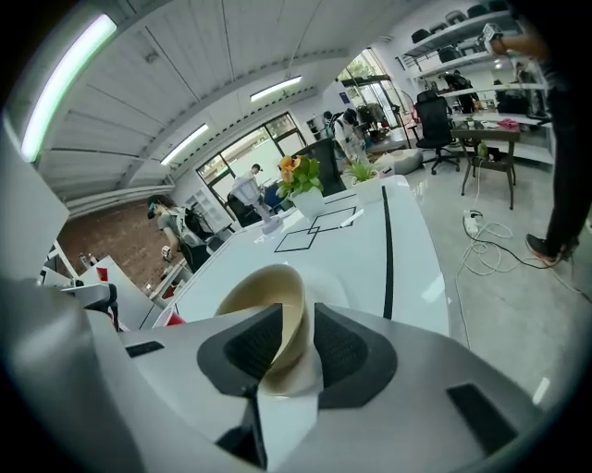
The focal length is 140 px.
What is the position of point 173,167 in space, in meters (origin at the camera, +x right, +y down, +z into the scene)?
(-3.271, -1.808, 2.766)

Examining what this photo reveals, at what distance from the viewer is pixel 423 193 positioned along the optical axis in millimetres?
1257

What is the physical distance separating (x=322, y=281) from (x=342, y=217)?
143 millimetres

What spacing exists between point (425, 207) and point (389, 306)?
165.9cm

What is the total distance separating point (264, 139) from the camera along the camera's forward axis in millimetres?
3456

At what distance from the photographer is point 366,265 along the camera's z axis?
14.7 cm

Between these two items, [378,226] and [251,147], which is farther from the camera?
[251,147]

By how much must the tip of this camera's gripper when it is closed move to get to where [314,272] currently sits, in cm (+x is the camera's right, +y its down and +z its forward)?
(3.1, -0.3, 7.6)

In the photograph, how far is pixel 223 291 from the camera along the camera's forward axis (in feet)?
0.93

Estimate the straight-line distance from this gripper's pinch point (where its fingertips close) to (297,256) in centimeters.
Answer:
13.4

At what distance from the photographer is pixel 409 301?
9.1 cm

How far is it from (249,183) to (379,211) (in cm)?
32.5

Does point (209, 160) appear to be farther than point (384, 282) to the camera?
Yes

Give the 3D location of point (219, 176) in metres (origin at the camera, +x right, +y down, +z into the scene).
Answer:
(-2.164, -1.654, 3.467)

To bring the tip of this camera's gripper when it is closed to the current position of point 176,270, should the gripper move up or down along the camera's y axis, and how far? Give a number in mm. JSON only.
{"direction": "down", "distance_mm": 497}

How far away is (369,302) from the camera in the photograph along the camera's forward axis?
0.11 m

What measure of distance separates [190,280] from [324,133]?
14.773 feet

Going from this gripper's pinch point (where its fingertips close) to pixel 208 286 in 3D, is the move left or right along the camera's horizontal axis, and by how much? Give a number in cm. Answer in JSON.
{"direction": "left", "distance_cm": 25.0}

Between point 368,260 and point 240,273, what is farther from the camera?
point 240,273

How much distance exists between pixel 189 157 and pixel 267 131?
2.31 meters

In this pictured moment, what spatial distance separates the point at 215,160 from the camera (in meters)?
3.30

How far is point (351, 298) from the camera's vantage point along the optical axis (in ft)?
0.42

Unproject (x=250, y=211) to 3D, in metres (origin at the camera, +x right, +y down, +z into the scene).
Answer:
(-0.756, -0.400, 2.189)

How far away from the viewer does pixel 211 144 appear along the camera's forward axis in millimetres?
3021

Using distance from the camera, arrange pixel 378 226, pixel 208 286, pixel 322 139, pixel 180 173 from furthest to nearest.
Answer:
1. pixel 180 173
2. pixel 322 139
3. pixel 208 286
4. pixel 378 226

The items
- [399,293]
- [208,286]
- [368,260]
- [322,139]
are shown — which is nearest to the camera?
[399,293]

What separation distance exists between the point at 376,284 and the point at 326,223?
170 mm
